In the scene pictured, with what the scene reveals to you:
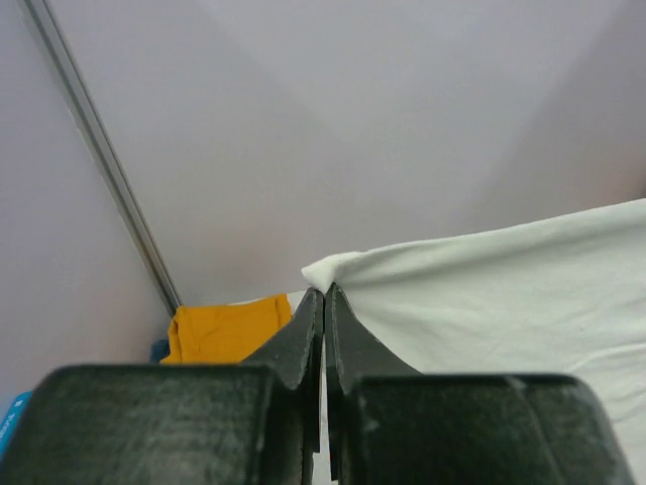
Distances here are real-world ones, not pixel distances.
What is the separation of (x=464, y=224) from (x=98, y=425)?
3.150 feet

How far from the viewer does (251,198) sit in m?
0.800

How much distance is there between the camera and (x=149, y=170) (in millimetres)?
731

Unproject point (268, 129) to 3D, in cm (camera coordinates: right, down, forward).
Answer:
(-10.9, -20.8, 72.3)

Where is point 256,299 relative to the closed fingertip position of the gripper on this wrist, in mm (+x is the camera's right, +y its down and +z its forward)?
(-173, 117, 814)

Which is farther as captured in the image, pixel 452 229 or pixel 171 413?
pixel 452 229

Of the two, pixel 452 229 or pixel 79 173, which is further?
pixel 452 229

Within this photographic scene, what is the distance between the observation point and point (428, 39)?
2.221 feet

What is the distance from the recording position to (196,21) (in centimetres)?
60.8

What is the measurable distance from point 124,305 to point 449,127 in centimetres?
69.4

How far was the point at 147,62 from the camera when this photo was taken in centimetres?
62.8

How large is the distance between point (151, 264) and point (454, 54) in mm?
722

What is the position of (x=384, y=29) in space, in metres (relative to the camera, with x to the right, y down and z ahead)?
(0.093, -0.358, 0.657)

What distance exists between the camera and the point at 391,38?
66.7 centimetres

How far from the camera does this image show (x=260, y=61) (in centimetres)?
65.5

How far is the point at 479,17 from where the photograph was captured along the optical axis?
2.196 feet

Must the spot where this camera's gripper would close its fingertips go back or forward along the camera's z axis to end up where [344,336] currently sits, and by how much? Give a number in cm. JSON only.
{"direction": "back", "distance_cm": 5.5}

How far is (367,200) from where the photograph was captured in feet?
2.781

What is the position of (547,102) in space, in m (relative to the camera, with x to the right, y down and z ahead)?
(0.434, -0.280, 0.778)

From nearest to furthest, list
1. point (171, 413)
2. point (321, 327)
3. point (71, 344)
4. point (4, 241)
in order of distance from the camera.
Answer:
1. point (171, 413)
2. point (321, 327)
3. point (4, 241)
4. point (71, 344)

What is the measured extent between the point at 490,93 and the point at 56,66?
73.7 centimetres

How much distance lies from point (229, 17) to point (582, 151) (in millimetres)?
768

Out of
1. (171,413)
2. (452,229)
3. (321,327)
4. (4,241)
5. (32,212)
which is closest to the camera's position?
(171,413)

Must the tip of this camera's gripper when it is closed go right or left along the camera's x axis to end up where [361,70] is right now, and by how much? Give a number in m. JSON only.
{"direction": "right", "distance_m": 0.060}

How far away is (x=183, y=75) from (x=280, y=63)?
161mm

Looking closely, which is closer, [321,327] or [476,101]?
[321,327]

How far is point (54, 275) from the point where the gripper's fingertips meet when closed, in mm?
513
